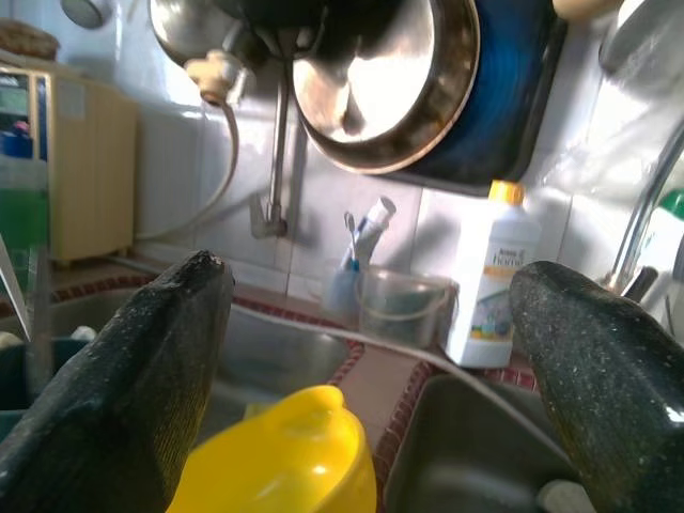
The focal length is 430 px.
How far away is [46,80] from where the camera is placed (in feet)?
1.921

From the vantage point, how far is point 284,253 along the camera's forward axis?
696 mm

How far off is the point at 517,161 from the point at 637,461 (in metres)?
0.517

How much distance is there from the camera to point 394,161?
1.848 feet

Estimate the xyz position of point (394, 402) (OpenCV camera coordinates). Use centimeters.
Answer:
(5.0, 15.3, 42.9)

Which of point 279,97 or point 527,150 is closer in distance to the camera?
point 527,150

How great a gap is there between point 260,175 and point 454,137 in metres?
0.314

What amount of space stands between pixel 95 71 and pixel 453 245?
0.703 metres

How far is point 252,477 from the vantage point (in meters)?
0.237

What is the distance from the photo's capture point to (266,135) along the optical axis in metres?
0.675

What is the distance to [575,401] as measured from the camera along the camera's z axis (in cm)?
7.5

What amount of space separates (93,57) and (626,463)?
0.943 meters

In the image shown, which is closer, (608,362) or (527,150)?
(608,362)

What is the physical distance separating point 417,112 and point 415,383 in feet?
1.028

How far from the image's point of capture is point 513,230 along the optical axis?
0.490 meters

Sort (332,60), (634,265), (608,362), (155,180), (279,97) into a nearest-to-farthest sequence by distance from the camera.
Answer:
1. (608,362)
2. (634,265)
3. (332,60)
4. (279,97)
5. (155,180)

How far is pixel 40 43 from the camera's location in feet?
2.344

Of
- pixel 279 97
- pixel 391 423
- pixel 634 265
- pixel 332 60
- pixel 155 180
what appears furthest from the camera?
pixel 155 180

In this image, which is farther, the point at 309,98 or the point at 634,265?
the point at 309,98

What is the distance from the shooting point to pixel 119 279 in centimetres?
66.4

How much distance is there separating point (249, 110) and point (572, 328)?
2.218ft

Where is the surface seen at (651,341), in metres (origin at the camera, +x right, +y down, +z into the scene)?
(0.045, 0.013, 0.063)

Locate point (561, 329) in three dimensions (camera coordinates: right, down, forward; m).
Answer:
(0.040, 0.015, 0.078)
